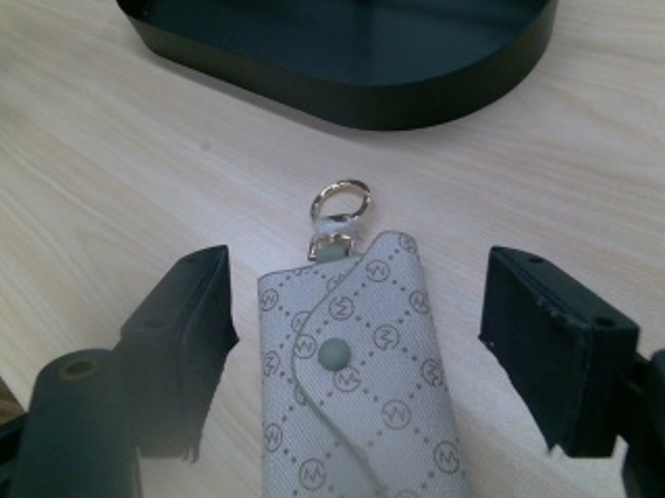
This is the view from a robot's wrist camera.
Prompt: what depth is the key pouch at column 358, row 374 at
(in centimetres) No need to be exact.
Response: 14

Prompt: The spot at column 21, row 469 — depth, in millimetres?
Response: 48

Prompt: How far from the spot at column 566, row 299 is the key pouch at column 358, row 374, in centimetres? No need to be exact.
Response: 8

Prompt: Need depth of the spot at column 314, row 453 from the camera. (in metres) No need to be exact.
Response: 0.14

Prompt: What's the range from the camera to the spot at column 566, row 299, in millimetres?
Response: 77

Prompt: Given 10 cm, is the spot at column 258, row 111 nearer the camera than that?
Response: no

